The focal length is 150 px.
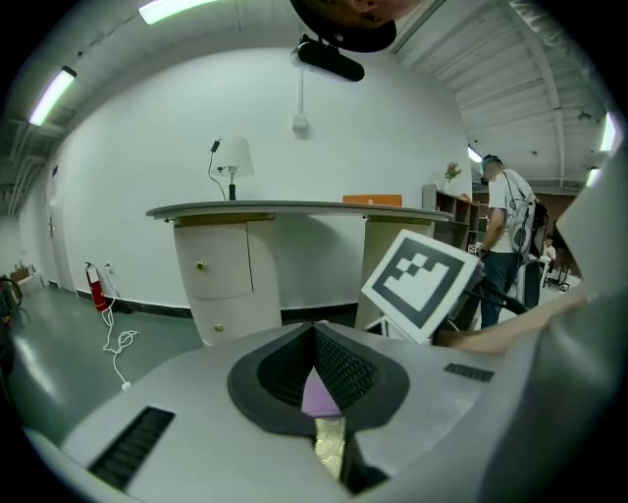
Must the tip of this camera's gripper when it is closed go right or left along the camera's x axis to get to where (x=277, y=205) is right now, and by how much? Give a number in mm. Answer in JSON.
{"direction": "left", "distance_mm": 93}

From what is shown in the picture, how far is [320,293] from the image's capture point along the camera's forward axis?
3.316 feet

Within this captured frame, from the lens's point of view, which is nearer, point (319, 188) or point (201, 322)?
point (201, 322)

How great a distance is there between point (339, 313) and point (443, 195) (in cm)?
126.4

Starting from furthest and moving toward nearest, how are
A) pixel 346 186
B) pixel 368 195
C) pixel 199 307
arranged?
pixel 346 186
pixel 368 195
pixel 199 307

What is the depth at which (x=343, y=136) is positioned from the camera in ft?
2.66

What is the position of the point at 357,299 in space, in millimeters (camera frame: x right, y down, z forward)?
(351, 366, 1079)

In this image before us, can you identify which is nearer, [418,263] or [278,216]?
[418,263]

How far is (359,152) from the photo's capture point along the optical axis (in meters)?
0.85

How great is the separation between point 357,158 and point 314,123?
0.36 m

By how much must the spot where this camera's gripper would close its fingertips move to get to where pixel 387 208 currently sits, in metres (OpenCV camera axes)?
(0.210, -0.177, 0.283)

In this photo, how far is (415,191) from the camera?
3.191 ft

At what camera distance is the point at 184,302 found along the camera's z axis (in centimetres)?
85.5

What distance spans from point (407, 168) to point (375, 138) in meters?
0.34

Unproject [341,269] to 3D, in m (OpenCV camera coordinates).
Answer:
(0.207, 0.125, 0.999)

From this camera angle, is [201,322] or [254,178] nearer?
[201,322]

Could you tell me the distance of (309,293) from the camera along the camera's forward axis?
1.00 metres

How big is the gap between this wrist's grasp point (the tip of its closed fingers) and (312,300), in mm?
949

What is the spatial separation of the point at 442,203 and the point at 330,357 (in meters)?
1.51

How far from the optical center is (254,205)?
1.082ft

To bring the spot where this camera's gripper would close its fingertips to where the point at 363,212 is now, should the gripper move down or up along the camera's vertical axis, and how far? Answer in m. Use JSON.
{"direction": "up", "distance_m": 0.165}

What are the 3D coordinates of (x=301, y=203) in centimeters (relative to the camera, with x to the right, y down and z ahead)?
(-2.5, -12.0, 36.1)

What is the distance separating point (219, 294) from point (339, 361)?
0.44 metres

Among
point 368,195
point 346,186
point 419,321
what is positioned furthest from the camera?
point 346,186

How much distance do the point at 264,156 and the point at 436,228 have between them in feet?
4.74

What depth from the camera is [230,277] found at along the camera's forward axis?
0.40 m

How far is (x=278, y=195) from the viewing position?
0.83m
